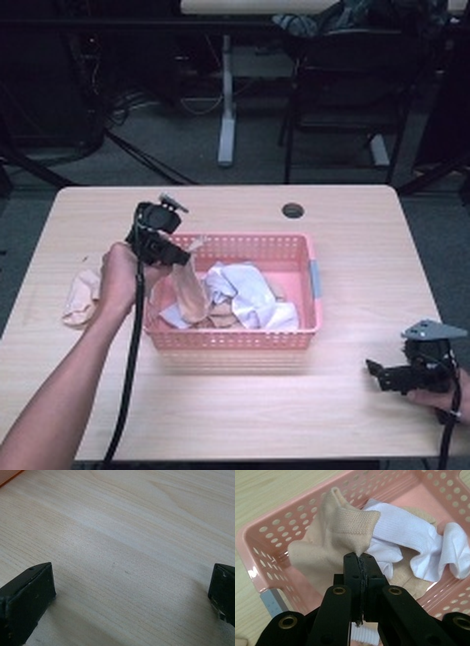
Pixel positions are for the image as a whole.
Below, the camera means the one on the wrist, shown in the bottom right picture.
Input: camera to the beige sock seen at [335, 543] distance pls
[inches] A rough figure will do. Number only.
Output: 6
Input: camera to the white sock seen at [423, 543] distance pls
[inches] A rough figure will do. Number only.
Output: 8
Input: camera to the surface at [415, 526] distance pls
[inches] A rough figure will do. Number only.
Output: 8
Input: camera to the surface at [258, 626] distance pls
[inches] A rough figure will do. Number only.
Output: 8
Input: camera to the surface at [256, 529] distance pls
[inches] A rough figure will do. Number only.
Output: 6
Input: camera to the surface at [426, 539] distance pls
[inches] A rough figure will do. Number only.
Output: 8
